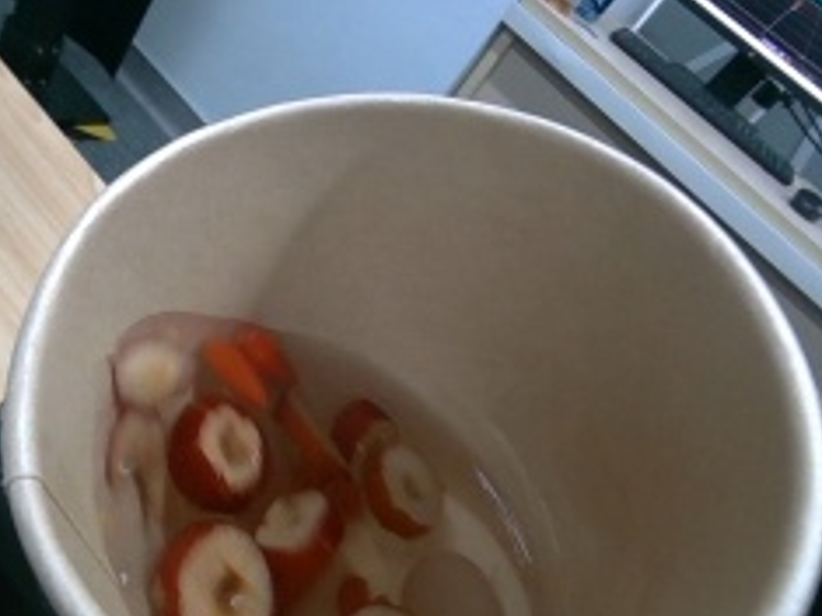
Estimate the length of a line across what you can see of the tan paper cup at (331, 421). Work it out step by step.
Actual size ≈ 7.4 cm
Endpoints: (5, 421), (820, 421)
Size in pixels = 820 − 5 = 815 px
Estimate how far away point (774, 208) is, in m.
1.21
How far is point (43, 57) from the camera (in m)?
1.59
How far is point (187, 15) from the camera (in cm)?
174.5
